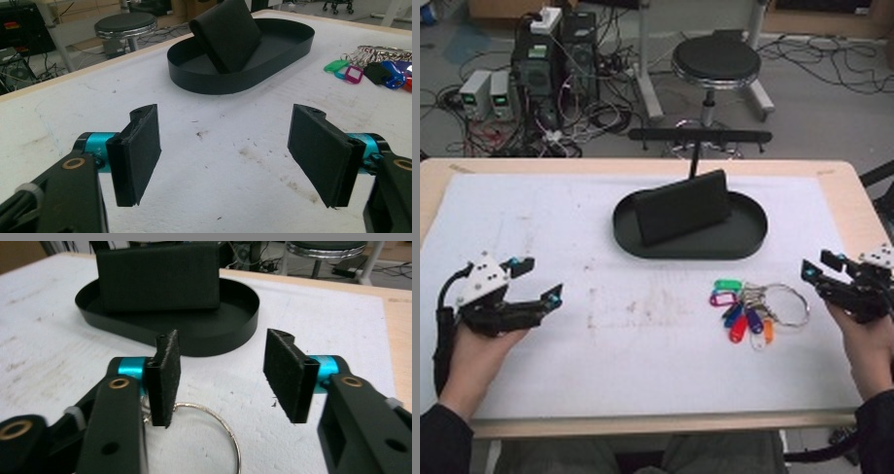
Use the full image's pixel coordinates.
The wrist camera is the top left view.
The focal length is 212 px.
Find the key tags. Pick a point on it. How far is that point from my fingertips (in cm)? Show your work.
Where the fingertips would meet: pixel (223, 130), depth ~ 11.4 cm
Key tags: pixel (373, 72), depth ~ 29.5 cm
Forward = object depth - fingertip depth = 29.5 - 11.4 = 18.1 cm
Right of the fingertips ~ 22.6 cm
Down from the fingertips ~ -7.0 cm
Total distance = sqrt(forward**2 + right**2 + down**2) = sqrt(18.1**2 + 22.6**2 + (-7.0)**2) = 29.8 cm
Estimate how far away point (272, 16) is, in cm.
58.3
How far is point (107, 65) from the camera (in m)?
0.380
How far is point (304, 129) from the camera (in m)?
0.096
